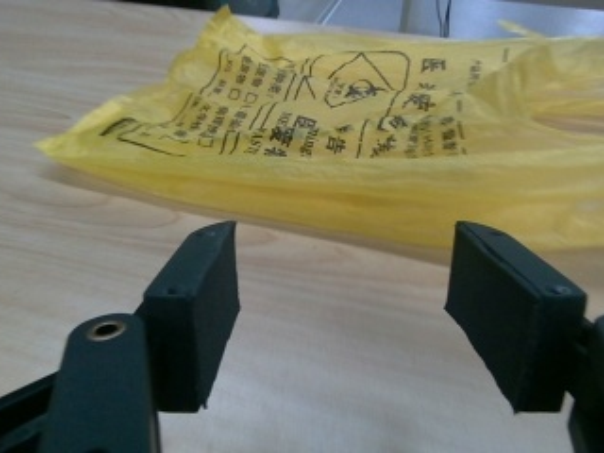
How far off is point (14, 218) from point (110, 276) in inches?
2.83

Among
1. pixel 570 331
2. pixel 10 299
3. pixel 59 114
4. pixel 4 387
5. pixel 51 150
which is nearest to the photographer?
pixel 570 331

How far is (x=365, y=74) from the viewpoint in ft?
0.863

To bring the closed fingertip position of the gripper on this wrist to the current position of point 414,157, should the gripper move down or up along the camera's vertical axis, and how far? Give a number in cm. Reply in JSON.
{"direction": "up", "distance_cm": 4.0}

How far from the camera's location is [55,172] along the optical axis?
23.4cm

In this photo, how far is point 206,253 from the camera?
8.5 centimetres

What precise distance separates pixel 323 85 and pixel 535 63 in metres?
0.120

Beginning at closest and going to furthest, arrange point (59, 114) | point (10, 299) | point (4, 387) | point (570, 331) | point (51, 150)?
point (570, 331), point (4, 387), point (10, 299), point (51, 150), point (59, 114)

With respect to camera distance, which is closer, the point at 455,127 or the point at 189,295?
the point at 189,295

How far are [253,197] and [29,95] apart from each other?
20.6 centimetres

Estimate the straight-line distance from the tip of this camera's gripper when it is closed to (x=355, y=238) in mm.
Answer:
83

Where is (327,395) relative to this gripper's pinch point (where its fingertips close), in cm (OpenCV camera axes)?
(-0.2, 5.2, 3.3)

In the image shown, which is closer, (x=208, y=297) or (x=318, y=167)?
(x=208, y=297)

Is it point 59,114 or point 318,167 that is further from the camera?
point 59,114

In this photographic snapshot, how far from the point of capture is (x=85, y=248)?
195 mm

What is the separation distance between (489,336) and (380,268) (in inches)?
3.92

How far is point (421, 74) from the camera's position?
0.818 ft

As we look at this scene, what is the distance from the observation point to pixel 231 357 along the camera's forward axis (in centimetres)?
15.6

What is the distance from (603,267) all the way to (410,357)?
10.2 centimetres

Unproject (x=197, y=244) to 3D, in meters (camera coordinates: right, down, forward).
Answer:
(-0.023, 0.004, 0.090)

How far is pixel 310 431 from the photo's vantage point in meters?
0.137

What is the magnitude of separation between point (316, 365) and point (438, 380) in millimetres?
45

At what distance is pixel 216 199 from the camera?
210 mm

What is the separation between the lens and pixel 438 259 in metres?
0.184

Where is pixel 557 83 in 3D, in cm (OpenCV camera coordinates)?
(14.4, -8.0, 22.7)

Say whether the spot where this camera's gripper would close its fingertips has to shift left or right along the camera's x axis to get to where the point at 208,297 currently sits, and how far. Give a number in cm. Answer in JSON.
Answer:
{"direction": "left", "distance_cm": 2.9}

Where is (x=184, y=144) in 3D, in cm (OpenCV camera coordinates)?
(-6.3, -4.4, 22.2)
